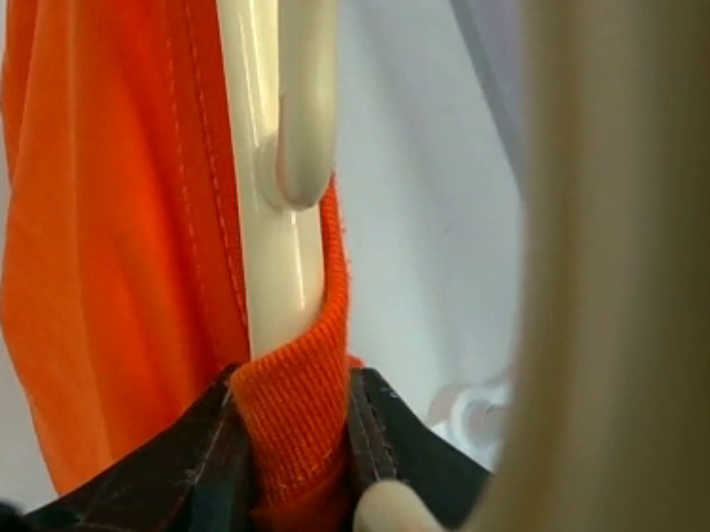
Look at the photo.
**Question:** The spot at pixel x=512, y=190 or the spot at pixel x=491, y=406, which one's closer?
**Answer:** the spot at pixel x=491, y=406

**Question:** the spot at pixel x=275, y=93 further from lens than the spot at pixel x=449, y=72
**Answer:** no

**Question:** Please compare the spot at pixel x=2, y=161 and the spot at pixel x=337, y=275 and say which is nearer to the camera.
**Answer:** the spot at pixel x=337, y=275

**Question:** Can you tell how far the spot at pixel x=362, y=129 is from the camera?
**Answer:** around 57.9 centimeters

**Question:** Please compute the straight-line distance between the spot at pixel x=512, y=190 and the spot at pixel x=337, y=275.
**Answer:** around 55.0 centimeters

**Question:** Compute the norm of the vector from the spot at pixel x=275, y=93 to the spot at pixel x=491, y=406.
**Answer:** around 46.8 centimeters

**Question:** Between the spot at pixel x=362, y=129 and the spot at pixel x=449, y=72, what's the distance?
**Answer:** around 10.8 centimeters

